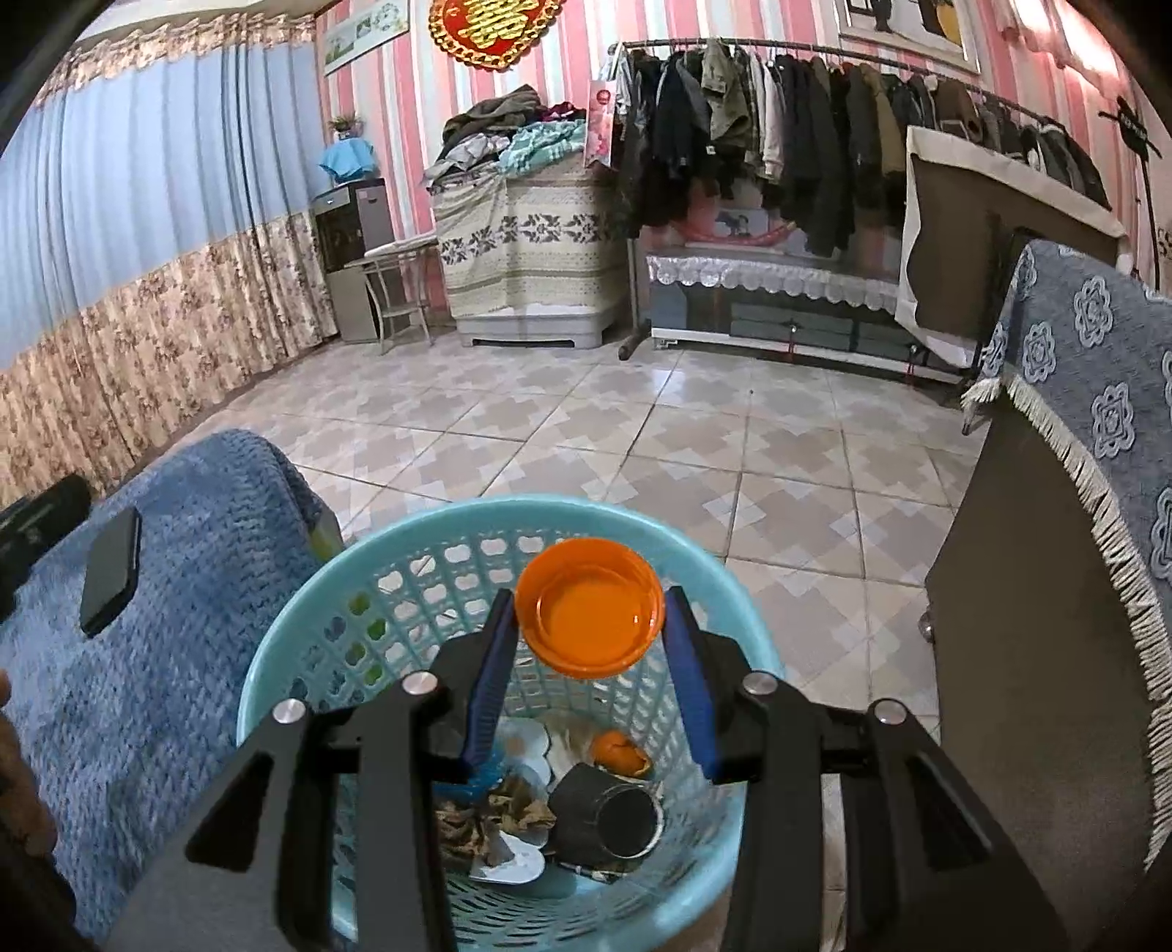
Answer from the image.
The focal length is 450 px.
the covered chest near (x=528, y=242) distance from viewpoint: 1.655 meters
farthest of the dark cup near (x=609, y=810) and the orange peel near (x=620, y=755): the orange peel
width of the orange plastic lid near (x=590, y=608): 0.038 meters
the clothes rack near (x=806, y=125) depth from viewpoint: 1.007 meters
